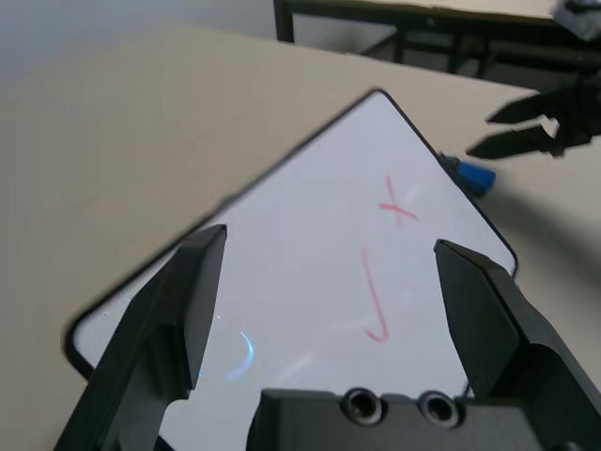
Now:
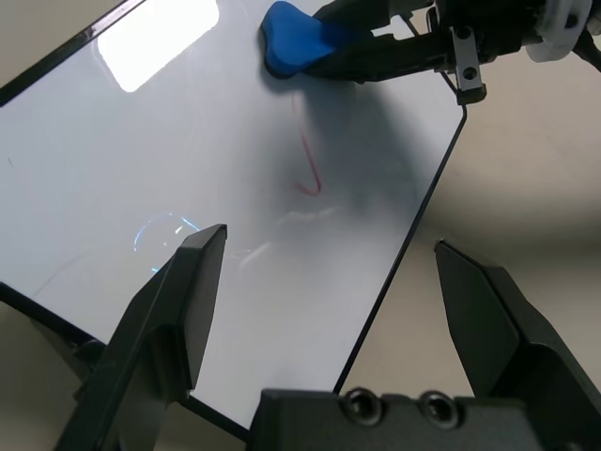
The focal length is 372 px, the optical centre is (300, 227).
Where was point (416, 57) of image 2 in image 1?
moved
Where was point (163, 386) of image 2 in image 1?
on the gripper
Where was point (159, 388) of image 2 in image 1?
on the gripper
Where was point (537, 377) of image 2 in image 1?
on the gripper
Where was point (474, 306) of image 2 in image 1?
on the gripper
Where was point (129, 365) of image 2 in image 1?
on the gripper
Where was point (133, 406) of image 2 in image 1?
on the gripper
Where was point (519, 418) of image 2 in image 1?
on the gripper
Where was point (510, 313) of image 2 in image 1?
on the gripper
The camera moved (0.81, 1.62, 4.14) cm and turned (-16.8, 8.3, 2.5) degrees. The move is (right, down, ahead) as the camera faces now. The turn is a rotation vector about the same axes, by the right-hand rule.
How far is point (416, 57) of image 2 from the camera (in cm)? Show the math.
Same point in image 1: it moved, so can't triangulate
Depth by eye ≈ 20.5 cm
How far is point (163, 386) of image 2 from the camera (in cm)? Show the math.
Same point in image 1: it moves with the camera, so can't triangulate
Depth by eye ≈ 8.2 cm
